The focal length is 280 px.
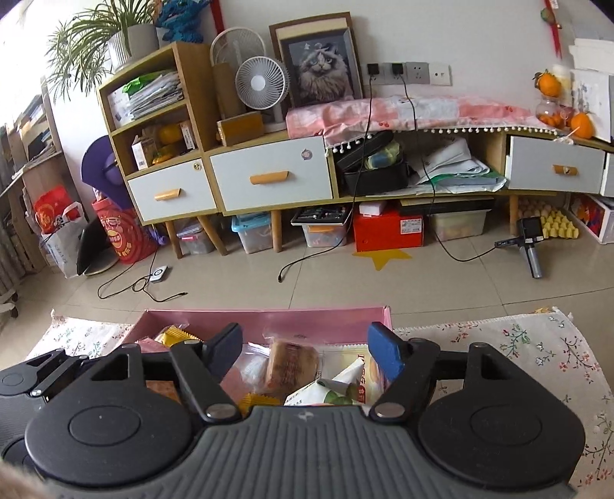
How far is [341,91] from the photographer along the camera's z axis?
34.57 inches

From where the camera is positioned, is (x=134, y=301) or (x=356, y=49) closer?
(x=356, y=49)

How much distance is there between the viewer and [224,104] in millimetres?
830

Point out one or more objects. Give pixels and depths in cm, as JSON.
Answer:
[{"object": "orange cracker pack", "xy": [290, 366], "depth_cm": 21.5}]

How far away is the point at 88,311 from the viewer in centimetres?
95.6

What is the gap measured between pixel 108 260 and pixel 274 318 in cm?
144.1

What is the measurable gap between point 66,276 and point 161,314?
5.253 ft

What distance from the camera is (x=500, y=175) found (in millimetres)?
693

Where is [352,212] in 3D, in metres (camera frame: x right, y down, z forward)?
(0.157, -0.160, 0.913)

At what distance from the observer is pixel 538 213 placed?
820mm

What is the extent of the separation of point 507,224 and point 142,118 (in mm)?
1363

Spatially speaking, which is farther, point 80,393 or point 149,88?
point 149,88

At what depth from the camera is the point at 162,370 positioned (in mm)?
80

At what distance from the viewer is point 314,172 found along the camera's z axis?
0.811m

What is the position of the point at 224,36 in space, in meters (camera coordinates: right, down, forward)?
(-0.289, -0.812, 0.764)

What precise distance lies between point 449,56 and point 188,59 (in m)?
0.901

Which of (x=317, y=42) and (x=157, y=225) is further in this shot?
(x=157, y=225)

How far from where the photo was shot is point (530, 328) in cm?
21.1
